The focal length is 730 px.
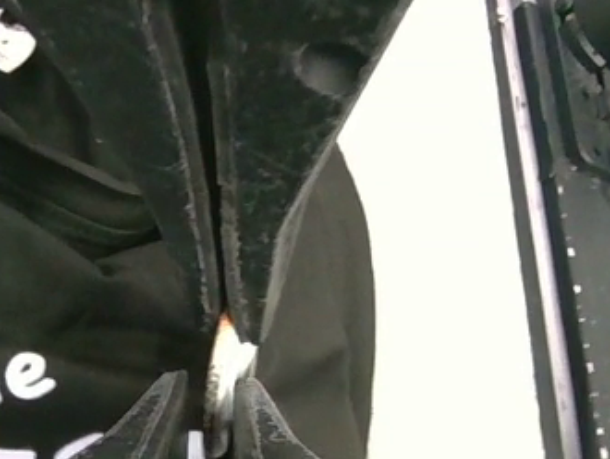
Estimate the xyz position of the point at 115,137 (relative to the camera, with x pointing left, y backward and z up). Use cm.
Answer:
(2.5, -9.6, 1.2)

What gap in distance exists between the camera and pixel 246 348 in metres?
0.14

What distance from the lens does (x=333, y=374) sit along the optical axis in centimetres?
24.4

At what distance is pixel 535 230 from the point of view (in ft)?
1.25

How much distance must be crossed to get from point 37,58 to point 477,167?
0.22 metres

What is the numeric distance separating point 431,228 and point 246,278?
0.23 meters

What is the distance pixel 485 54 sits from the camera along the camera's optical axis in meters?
0.42

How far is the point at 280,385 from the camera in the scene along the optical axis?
225mm

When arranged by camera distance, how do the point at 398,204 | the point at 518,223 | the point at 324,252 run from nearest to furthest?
the point at 324,252, the point at 398,204, the point at 518,223

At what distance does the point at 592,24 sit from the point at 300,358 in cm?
31.7

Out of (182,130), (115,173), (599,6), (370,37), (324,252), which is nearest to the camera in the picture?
(370,37)

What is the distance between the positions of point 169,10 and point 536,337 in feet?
0.99

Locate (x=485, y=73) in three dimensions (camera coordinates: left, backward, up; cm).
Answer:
(-9.7, -41.5, 8.4)

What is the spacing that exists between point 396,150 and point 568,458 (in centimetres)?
15.8

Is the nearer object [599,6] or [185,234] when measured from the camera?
[185,234]

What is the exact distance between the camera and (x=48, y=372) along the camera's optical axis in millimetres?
172

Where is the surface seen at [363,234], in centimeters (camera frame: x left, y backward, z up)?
(-2.1, -27.8, -0.2)

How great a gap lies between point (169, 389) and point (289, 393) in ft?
0.34

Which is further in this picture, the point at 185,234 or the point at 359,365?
the point at 359,365

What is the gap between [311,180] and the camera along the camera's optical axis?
0.10m

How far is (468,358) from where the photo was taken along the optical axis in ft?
1.02

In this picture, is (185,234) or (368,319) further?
(368,319)

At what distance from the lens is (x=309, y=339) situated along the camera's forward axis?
24.3cm
